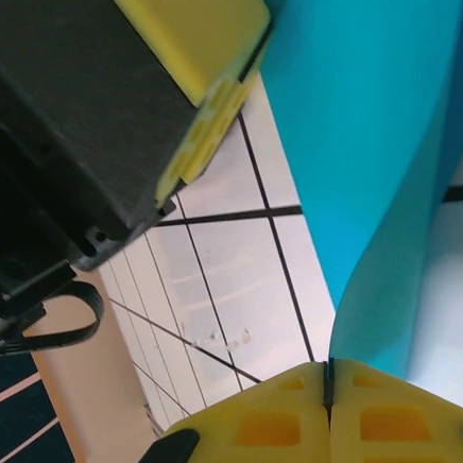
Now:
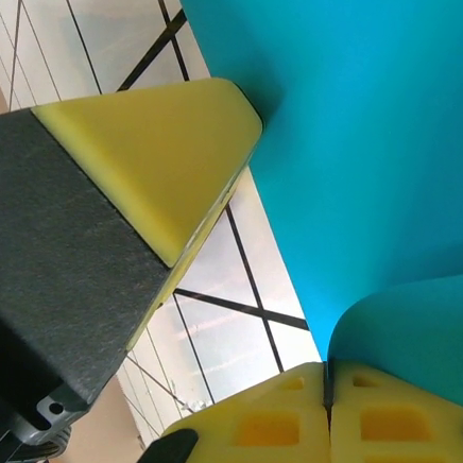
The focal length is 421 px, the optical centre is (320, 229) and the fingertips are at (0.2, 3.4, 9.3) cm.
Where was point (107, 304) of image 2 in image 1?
[146, 137]
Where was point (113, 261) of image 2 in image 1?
[151, 101]
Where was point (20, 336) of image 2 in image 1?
[76, 162]
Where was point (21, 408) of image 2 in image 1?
[73, 236]
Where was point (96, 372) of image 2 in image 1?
[134, 196]
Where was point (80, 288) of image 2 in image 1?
[125, 122]
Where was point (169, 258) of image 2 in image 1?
[194, 98]
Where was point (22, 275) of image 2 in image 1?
[80, 110]
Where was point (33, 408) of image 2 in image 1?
[82, 236]
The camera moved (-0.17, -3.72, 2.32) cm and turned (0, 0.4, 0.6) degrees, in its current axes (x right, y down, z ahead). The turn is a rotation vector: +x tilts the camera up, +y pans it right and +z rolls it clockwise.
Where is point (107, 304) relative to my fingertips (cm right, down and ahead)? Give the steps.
In image 1: (146, 137)
Lens distortion: small
Without the rotation = (146, 137) rotated by (0, -0.4, -0.6) degrees = (142, 139)
Disparity in y = 139 - 304 = -165 px
Pixels from centre = 139 - 229 = -90 px
Depth = (focal length * move down - pixels from centre * move ahead) / disparity = (421 * (-3.72) - (-90) * 2.32) / (-165) = (-1566.12 - (-208.8)) / (-165) = -1357.32 / (-165) = 8.2 cm
Right of the camera = (x - centre x) * depth / focal length = (107 - 320) * 8.2 / 421 = -4.1 cm
Down from the camera = (y - centre y) * depth / focal length = (304 - 229) * 8.2 / 421 = 1.5 cm
From the fingertips = (right, down, depth) - fingertips = (-4.1, 1.5, 8.2) - (0.2, 3.4, 9.3) = (-4.3, -1.9, -1.1) cm
If I closed now, would that point be between the fingertips? no
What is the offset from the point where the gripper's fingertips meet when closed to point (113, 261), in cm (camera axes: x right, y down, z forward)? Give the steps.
In image 1: (151, 101)
Lens distortion: small
Without the rotation = (151, 101) rotated by (0, -0.4, -0.6) degrees = (146, 102)
Disparity in y = 102 - 261 = -159 px
Pixels from centre = 102 - 229 = -127 px
Depth = (focal length * move down - pixels from centre * move ahead) / disparity = (421 * (-3.72) - (-127) * 2.32) / (-159) = (-1566.12 - (-294.64)) / (-159) = -1271.48 / (-159) = 8.0 cm
Right of the camera = (x - centre x) * depth / focal length = (113 - 320) * 8.0 / 421 = -3.9 cm
Down from the camera = (y - centre y) * depth / focal length = (261 - 229) * 8.0 / 421 = 0.6 cm
From the fingertips = (right, down, depth) - fingertips = (-3.9, 0.6, 8.0) - (0.2, 3.4, 9.3) = (-4.1, -2.8, -1.3) cm
If I closed now, would that point be between the fingertips? no
